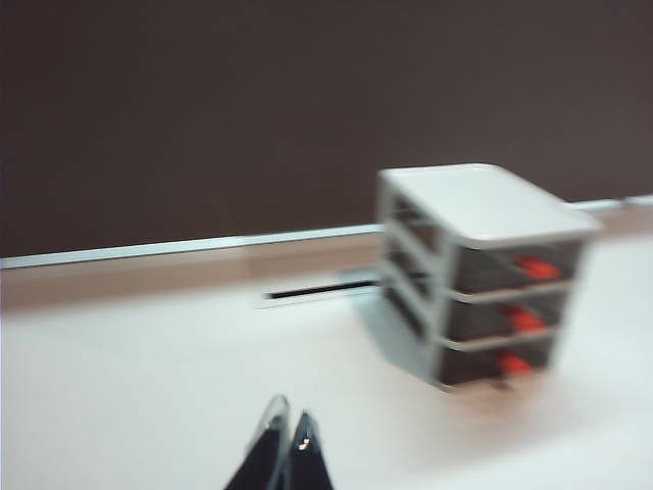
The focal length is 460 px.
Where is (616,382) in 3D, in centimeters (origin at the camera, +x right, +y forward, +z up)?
(27.1, 44.8, -13.1)

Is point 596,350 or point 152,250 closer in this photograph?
point 596,350

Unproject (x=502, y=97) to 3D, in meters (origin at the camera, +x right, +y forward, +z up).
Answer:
(0.226, 0.630, 0.201)

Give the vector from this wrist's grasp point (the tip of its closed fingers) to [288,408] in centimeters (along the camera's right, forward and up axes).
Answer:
(-3.1, 30.1, -10.1)

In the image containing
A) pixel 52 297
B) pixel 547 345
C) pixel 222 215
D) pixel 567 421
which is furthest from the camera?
pixel 222 215

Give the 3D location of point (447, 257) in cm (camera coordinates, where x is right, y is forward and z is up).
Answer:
(9.1, 37.4, -0.9)

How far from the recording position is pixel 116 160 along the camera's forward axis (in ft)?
1.726

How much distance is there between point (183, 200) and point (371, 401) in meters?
0.337

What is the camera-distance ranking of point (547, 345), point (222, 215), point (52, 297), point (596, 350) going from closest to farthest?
point (547, 345)
point (596, 350)
point (52, 297)
point (222, 215)

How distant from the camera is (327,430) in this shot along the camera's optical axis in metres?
0.380

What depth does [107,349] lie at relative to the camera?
0.451 m

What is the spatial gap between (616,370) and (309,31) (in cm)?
47.7

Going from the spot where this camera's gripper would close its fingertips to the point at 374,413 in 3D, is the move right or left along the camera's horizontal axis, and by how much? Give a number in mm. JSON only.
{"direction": "right", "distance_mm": 43}

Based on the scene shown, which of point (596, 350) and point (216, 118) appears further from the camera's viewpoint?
point (216, 118)

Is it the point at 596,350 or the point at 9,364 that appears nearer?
the point at 9,364

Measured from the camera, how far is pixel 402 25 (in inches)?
21.28

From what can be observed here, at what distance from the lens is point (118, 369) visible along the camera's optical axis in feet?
1.409

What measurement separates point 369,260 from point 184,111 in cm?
29.6

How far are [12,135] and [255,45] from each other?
10.61 inches

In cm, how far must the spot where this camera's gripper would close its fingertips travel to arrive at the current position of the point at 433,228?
32.7

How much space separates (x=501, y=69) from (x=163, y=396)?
553mm

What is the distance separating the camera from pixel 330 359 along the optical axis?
0.454 meters

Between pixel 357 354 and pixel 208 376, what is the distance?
0.470ft

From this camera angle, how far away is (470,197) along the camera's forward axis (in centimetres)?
42.6

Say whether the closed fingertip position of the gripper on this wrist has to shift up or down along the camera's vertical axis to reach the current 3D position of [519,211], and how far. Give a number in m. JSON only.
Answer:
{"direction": "up", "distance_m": 0.068}

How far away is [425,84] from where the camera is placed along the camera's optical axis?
0.587 meters

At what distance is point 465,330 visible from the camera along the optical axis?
398 millimetres
